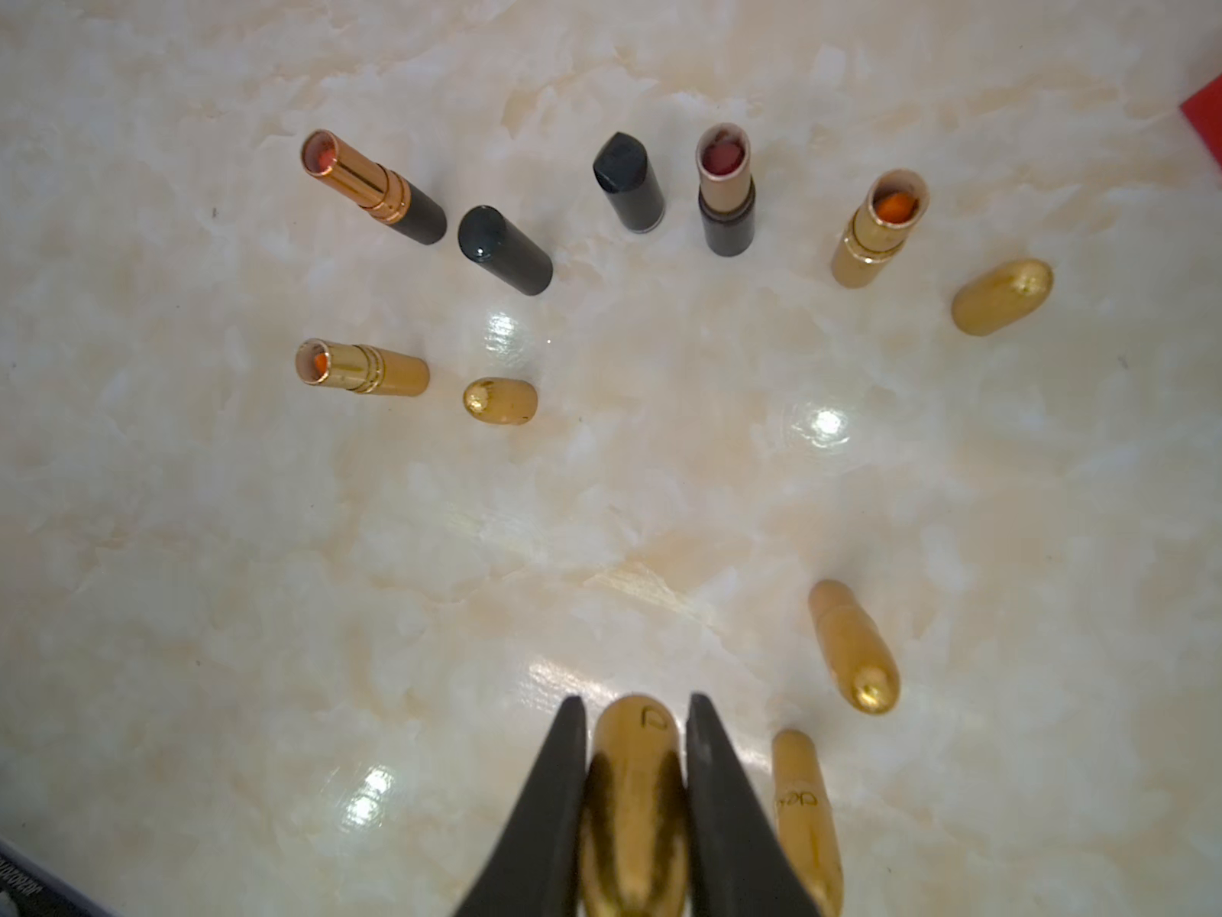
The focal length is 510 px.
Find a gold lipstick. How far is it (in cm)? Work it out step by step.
Position in the image: (353, 367)
Opposite edges: (296, 358), (428, 380)
Apparent size = sqrt((428 - 296)^2 + (380 - 358)^2) = 134 px
Actual size ≈ 5.3 cm
Depth = focal length * actual size / apparent size = 510 * 5.3 / 134 = 20.2 cm
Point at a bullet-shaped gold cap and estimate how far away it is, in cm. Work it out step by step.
Position in the image: (1005, 294)
Opposite edges: (990, 270), (1015, 320)
Apparent size = sqrt((1015 - 990)^2 + (320 - 270)^2) = 56 px
Actual size ≈ 1.8 cm
Depth = focal length * actual size / apparent size = 510 * 1.8 / 56 = 16.4 cm
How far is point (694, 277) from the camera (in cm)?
22.4
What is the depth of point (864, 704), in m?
0.140
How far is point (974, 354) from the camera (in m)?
0.198
